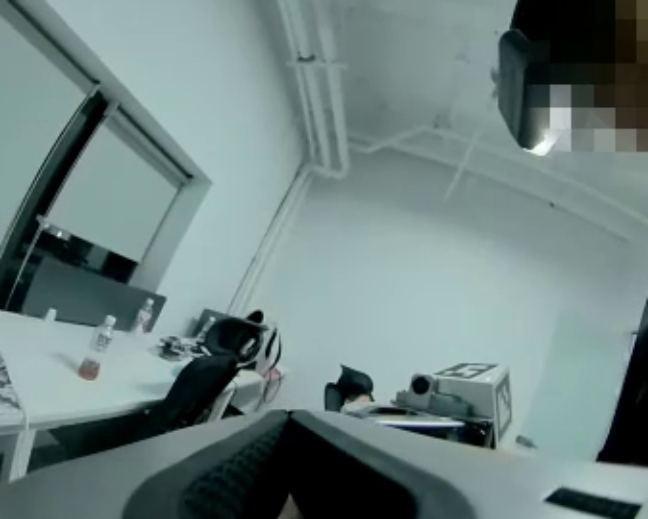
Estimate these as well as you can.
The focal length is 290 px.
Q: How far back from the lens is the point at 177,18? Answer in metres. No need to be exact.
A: ~0.98 m
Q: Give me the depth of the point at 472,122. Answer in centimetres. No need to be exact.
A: ~212 cm
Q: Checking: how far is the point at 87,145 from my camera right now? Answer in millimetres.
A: ~958 mm
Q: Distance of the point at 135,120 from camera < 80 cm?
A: No
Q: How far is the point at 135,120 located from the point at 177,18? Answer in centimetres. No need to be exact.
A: ~51 cm
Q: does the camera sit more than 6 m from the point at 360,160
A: No
